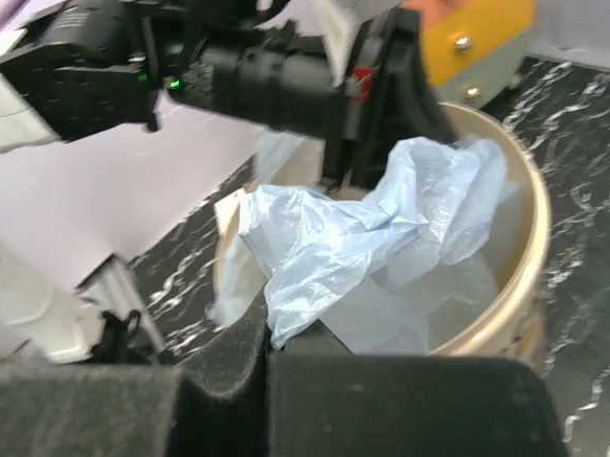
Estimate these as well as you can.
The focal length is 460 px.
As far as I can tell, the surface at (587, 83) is 616 millimetres from the camera.
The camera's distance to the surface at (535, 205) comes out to 271 millimetres.
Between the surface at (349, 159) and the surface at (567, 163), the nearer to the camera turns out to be the surface at (349, 159).
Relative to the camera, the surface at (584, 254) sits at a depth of 479 millimetres.
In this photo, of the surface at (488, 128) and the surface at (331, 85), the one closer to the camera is the surface at (331, 85).
